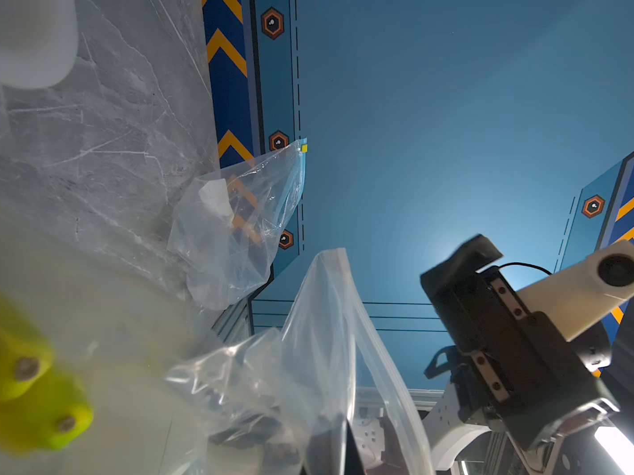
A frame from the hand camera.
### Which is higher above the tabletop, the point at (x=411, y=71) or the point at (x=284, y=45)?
The point at (x=411, y=71).

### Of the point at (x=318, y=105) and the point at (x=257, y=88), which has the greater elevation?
The point at (x=318, y=105).

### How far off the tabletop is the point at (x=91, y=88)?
~0.0 centimeters.

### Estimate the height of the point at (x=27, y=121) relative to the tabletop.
~0.0 centimeters.

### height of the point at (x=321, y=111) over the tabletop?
~19.5 centimeters.

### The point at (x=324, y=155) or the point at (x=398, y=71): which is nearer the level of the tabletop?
The point at (x=324, y=155).

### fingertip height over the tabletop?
~24.3 centimeters.

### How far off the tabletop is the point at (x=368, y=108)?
~28.9 centimeters.

